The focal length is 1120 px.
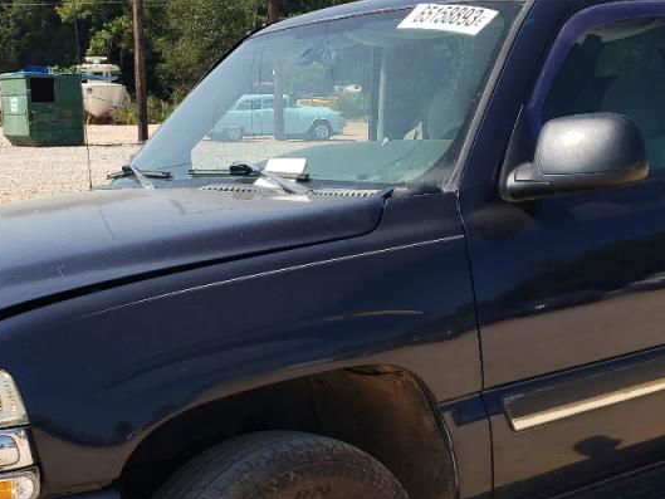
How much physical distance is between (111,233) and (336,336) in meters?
0.64

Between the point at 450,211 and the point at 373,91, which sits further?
the point at 373,91

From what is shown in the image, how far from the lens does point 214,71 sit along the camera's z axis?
4.50m

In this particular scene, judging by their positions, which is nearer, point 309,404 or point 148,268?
point 148,268

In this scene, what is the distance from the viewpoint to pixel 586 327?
3186mm

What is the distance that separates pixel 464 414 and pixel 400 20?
1.38 meters

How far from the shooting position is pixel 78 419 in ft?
7.83

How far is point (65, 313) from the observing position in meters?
2.45

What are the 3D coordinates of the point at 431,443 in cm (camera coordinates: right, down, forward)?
(27, 52, 297)

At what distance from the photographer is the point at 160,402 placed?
2480 millimetres

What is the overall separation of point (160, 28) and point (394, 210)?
68.6 metres

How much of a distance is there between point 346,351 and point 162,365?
48cm

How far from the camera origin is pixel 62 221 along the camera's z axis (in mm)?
3147

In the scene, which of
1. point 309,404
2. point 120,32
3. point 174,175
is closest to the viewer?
point 309,404

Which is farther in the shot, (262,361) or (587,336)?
(587,336)

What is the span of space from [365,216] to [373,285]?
8.4 inches

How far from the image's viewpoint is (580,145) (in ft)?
9.71

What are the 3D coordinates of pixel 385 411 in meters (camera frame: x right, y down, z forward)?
(0.14, 0.44, 3.01)

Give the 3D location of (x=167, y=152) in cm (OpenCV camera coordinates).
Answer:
(-56, -33, 399)

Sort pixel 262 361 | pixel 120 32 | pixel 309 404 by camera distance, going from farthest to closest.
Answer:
pixel 120 32, pixel 309 404, pixel 262 361

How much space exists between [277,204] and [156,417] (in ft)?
2.64

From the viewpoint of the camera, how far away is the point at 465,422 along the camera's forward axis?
9.74 feet

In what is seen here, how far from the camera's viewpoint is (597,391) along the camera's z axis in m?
3.23
